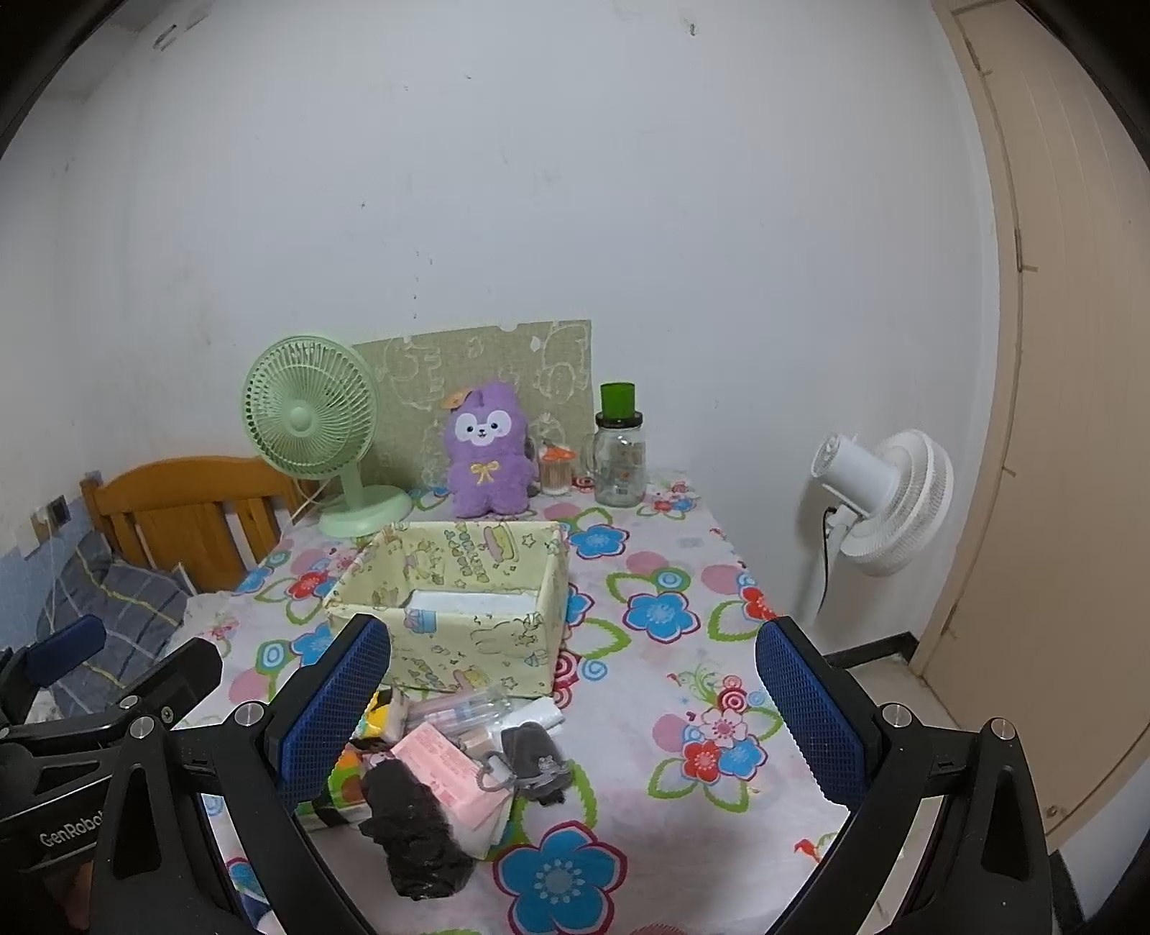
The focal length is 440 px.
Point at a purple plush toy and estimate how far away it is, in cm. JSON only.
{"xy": [489, 475], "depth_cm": 66.2}
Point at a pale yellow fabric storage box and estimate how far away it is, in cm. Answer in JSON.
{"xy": [440, 651], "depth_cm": 33.0}
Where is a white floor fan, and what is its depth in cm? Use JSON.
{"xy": [892, 491], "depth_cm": 63.1}
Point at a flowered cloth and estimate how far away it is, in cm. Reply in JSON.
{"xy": [696, 819], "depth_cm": 23.6}
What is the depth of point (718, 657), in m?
0.38
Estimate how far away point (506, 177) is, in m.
0.60
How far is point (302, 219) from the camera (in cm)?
58.5
